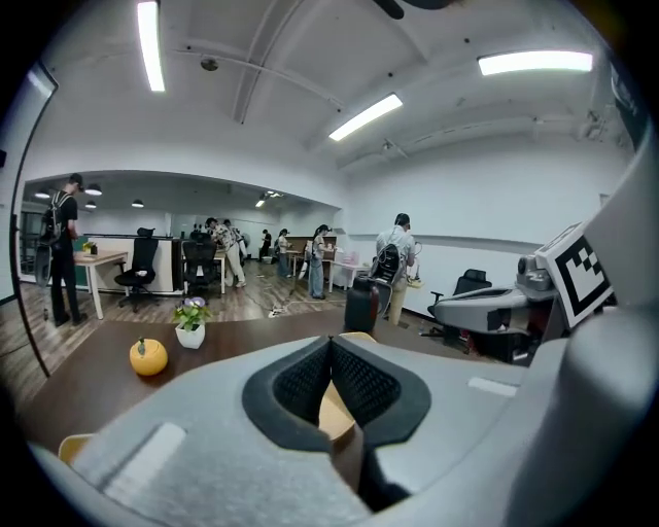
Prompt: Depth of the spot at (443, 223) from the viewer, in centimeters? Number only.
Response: 204.3

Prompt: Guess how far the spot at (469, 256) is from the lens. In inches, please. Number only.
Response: 71.2

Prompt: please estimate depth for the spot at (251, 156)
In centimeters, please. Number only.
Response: 232.2

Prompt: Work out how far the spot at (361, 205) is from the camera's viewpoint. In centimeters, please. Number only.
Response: 329.4

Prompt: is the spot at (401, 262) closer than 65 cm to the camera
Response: no

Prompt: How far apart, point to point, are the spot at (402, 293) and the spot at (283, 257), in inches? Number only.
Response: 145.8

